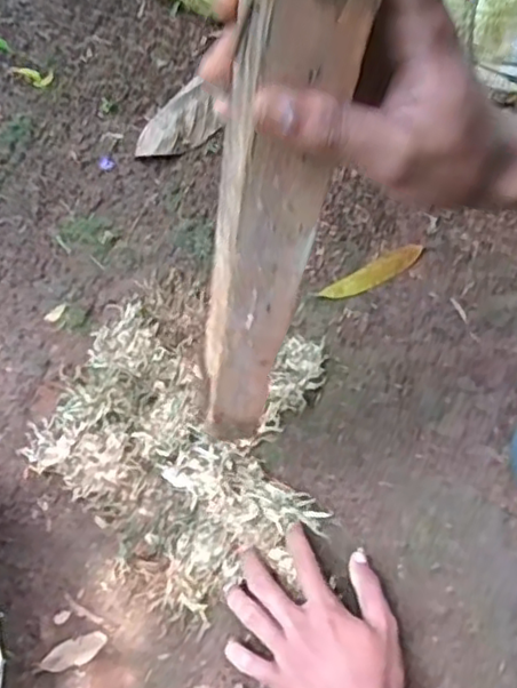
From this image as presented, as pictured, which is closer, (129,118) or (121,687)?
(121,687)

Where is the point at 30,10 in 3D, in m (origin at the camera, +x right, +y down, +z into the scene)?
(-0.302, -0.442, 0.949)

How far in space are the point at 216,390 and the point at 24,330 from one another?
0.327m

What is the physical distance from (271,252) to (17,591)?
0.415 meters

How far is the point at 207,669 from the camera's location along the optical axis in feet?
1.888

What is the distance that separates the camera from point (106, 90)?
869 millimetres

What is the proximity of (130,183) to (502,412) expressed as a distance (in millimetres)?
455

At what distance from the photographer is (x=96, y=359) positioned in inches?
27.62

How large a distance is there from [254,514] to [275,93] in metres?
0.431

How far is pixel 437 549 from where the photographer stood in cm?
61.0

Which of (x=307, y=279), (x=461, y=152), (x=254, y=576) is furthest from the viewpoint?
(x=307, y=279)

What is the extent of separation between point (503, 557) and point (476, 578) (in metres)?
0.029

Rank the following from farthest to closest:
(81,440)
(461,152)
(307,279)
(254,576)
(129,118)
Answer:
(129,118) > (307,279) > (81,440) > (254,576) > (461,152)

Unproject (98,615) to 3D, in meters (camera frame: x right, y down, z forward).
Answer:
(-0.128, 0.217, 0.598)

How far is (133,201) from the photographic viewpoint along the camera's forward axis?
2.582ft

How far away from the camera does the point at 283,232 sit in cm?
33.3

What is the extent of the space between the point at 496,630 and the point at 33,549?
382mm

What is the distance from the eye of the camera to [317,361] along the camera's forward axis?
688mm

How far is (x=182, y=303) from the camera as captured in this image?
28.81 inches

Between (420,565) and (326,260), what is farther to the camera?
(326,260)

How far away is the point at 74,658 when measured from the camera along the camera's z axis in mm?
588

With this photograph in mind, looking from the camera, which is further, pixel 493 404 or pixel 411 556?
pixel 493 404

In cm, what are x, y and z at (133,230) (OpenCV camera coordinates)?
(-13.2, -12.1, 76.9)
